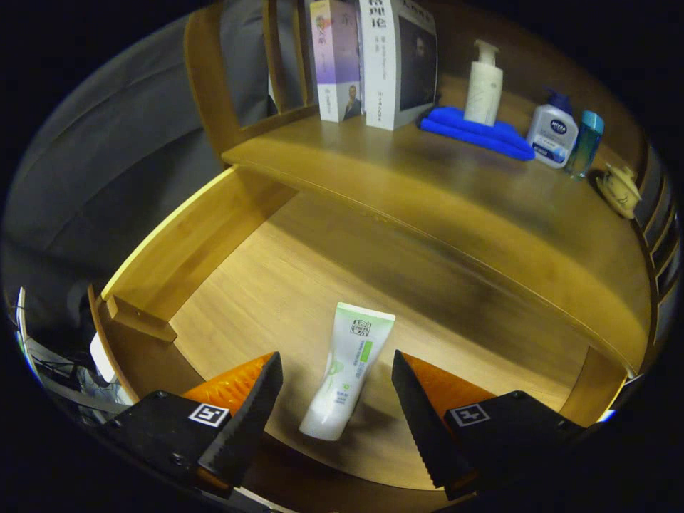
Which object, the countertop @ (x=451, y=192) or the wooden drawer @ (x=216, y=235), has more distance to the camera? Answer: The wooden drawer.
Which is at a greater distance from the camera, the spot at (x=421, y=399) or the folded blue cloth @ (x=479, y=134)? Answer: The folded blue cloth @ (x=479, y=134).
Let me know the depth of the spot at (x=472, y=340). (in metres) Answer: ~0.18 m.
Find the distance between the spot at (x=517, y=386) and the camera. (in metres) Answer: ~0.14 m.
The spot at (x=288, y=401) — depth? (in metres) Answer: ~0.17 m.
